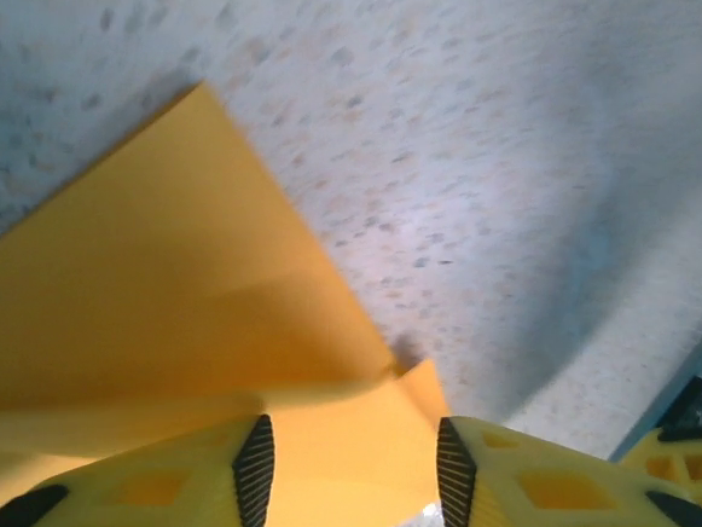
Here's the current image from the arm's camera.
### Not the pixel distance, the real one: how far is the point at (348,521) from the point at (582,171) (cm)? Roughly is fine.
17 centimeters

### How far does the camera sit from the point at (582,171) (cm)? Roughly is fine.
20 centimeters

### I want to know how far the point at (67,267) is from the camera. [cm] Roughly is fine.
8 centimeters

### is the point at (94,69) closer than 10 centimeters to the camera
yes

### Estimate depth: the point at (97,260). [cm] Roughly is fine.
9 centimeters

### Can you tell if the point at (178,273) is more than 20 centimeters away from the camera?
no

